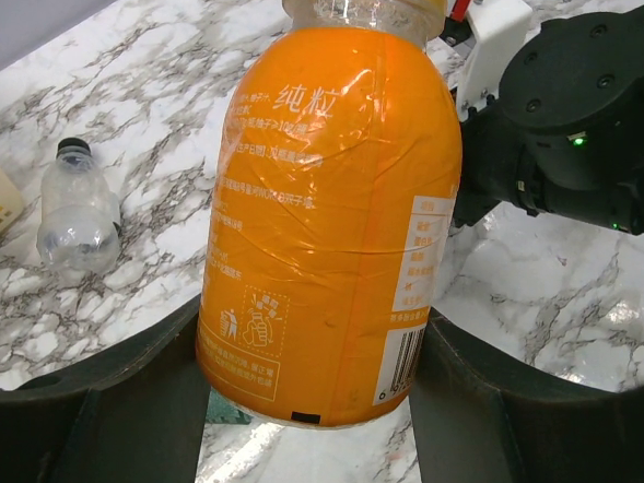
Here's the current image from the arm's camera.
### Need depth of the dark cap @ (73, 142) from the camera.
About 435 mm

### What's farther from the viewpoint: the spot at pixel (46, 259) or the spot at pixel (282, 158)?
The spot at pixel (46, 259)

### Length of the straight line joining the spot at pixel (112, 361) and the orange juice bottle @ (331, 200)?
About 56 mm

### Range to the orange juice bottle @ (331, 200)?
About 89 mm

